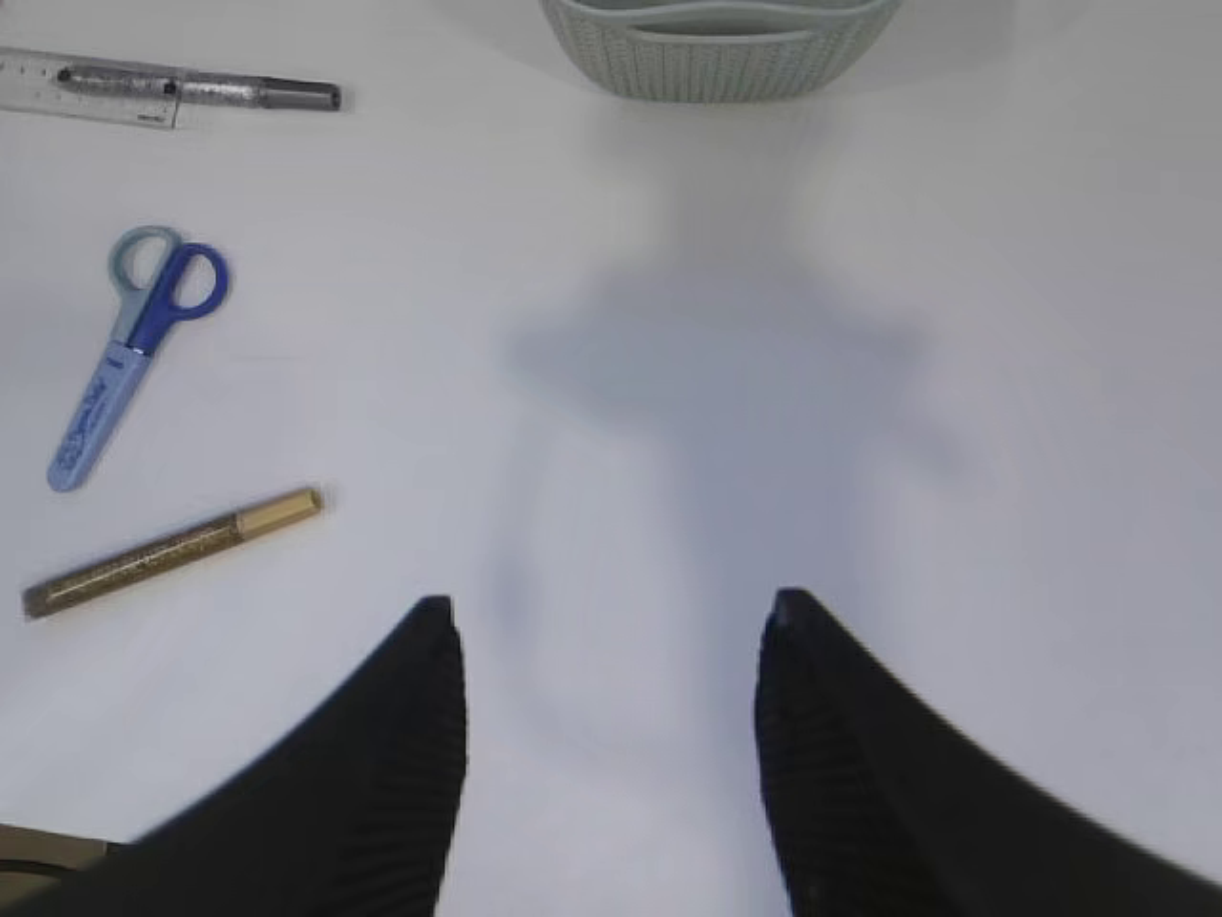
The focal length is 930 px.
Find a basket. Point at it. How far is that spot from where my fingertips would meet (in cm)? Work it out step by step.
Where the fingertips would meet: pixel (605, 619), depth ≈ 12.1 cm
Basket: pixel (715, 48), depth ≈ 35.2 cm
Ahead = object depth - fingertip depth = 35.2 - 12.1 = 23.1 cm
Right of the fingertips ≈ 3.9 cm
Down from the fingertips ≈ -16.5 cm
Distance = sqrt(ahead^2 + right^2 + down^2) = sqrt(23.1^2 + 3.9^2 + (-16.5)^2) = 28.7 cm
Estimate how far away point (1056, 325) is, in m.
0.40
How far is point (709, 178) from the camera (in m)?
0.42
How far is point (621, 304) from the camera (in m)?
0.41
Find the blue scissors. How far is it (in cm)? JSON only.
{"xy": [132, 352], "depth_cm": 41.4}
